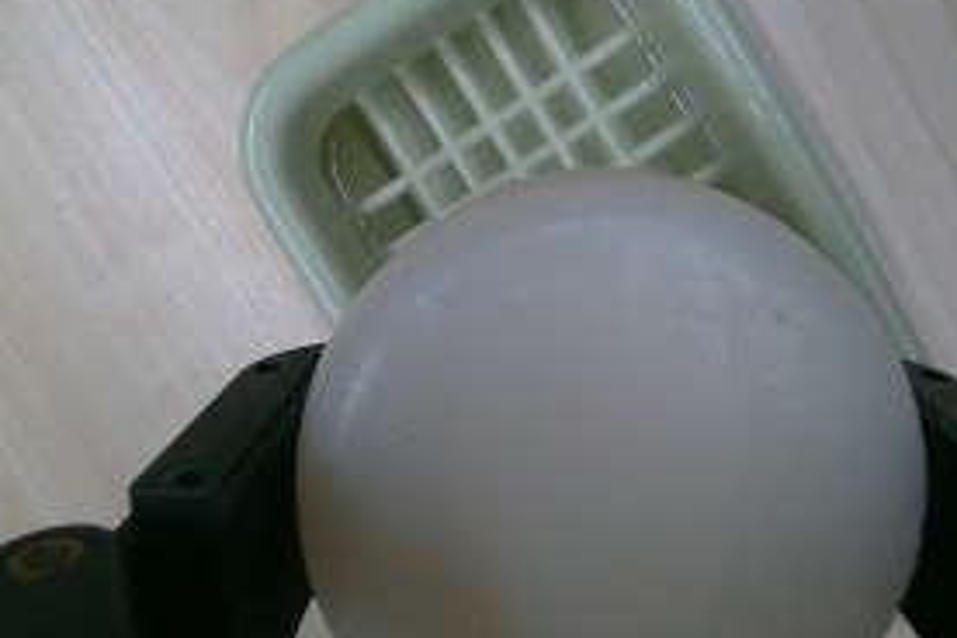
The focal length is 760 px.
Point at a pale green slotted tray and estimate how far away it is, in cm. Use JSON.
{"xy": [546, 53], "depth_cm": 13.9}
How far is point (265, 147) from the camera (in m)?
0.128
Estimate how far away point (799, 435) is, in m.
0.072
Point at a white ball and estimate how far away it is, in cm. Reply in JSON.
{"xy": [611, 494], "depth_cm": 7.3}
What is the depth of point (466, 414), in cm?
7.3
